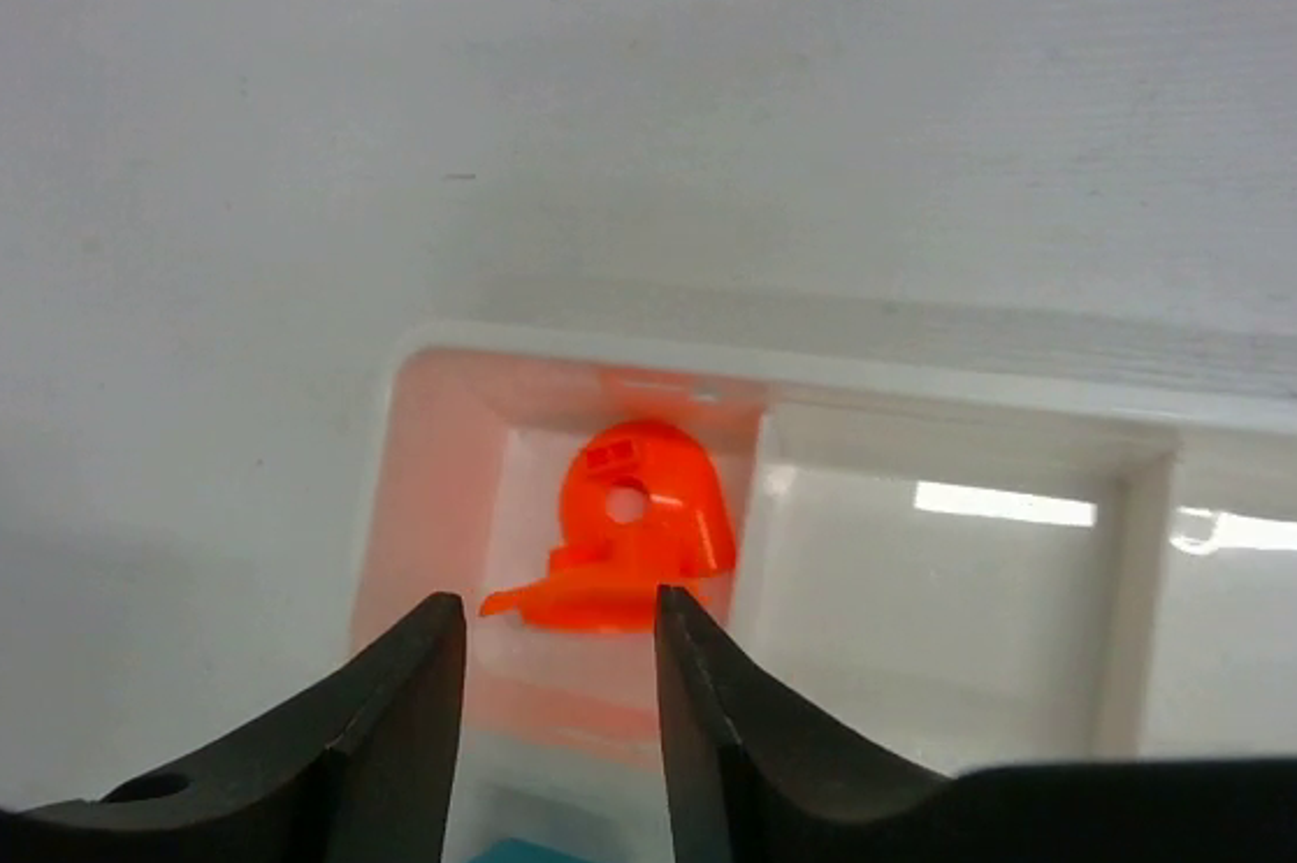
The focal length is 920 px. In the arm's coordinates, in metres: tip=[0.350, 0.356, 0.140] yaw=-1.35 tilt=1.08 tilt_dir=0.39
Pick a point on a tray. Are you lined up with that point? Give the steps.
Tray: pixel (959, 379)
Where the gripper would land, going straight down: (697, 629)
Offset right in the image ≈ 0.068 m
Offset up in the image ≈ 0.046 m
Image right, in the arm's axes = (cos(yaw), sin(yaw)) = (cos(-1.35), sin(-1.35)) = (0.219, -0.976)
Image up, in the arm's axes = (-sin(yaw), cos(yaw)) = (0.976, 0.219)
Move = offset right × image right + offset up × image up = 0.068 × (0.219, -0.976) + 0.046 × (0.976, 0.219) = (0.060, -0.056) m
New position = tip + move = (0.350, 0.356) + (0.060, -0.056) = (0.410, 0.300) m
Distance to move = √(0.060² + (-0.056)²) = 0.082 m
Lined up (within 0.02 m)? 0.082 ≥ 0.02, so no
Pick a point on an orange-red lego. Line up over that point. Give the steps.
Orange-red lego: pixel (629, 537)
Where the gripper would land, going straight down: (697, 629)
Offset right in the image ≈ -0.013 m
Offset up in the image ≈ 0.023 m
Image right, in the arm's axes = (cos(yaw), sin(yaw)) = (cos(-1.35), sin(-1.35)) = (0.219, -0.976)
Image up, in the arm's axes = (-sin(yaw), cos(yaw)) = (0.976, 0.219)
Move = offset right × image right + offset up × image up = -0.013 × (0.219, -0.976) + 0.023 × (0.976, 0.219) = (0.020, 0.018) m
New position = tip + move = (0.350, 0.356) + (0.020, 0.018) = (0.370, 0.374) m
Distance to move = √(0.020² + 0.018²) = 0.027 m
Already lined up (within 0.02 m)? 0.027 ≥ 0.02, so no
